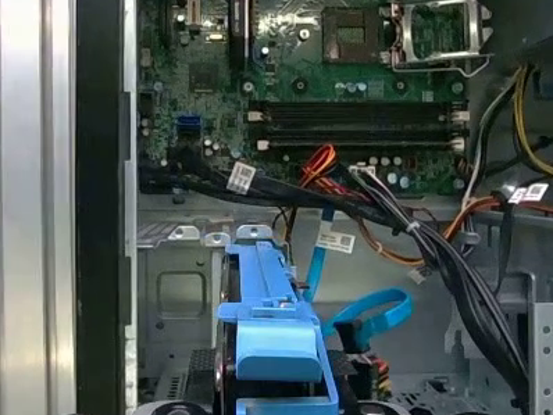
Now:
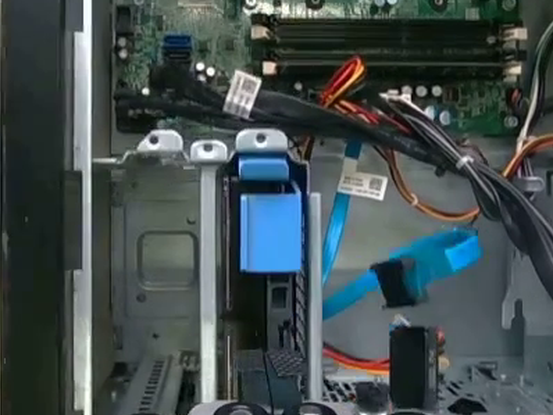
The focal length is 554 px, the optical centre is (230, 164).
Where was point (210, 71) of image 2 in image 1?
[215, 146]
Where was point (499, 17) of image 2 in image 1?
[449, 100]
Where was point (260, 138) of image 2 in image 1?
[253, 230]
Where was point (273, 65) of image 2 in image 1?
[266, 143]
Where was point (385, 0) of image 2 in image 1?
[357, 86]
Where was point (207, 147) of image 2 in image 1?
[216, 237]
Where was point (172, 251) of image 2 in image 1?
[185, 288]
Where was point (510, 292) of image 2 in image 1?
[451, 324]
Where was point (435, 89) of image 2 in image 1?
[396, 159]
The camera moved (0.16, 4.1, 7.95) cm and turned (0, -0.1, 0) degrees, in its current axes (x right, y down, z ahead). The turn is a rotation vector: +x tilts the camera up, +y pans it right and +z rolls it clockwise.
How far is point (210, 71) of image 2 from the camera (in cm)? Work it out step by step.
In image 1: (215, 146)
Lens distortion: small
Without the rotation = (215, 146) rotated by (0, 0.1, 0) degrees = (216, 146)
Shift in y = 146 - 71 = 75 px
Pixels from centre = 146 - 164 = -18 px
Depth = (focal length · move down - pixels from centre · move ahead) / shift = (554 · 4.1 - (-18) · 7.95) / 75 = (2271.4 - (-143.1)) / 75 = 2414.5 / 75 = 32.2 cm
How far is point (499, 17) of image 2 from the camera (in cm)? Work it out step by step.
In image 1: (449, 100)
Lens distortion: small
Without the rotation = (449, 100) rotated by (0, 0.1, 0) degrees = (450, 100)
Shift in y = 100 - 17 = 83 px
Pixels from centre = 100 - 164 = -64 px
Depth = (focal length · move down - pixels from centre · move ahead) / shift = (554 · 4.1 - (-64) · 7.95) / 83 = (2271.4 - (-508.8)) / 83 = 2780.2 / 83 = 33.5 cm
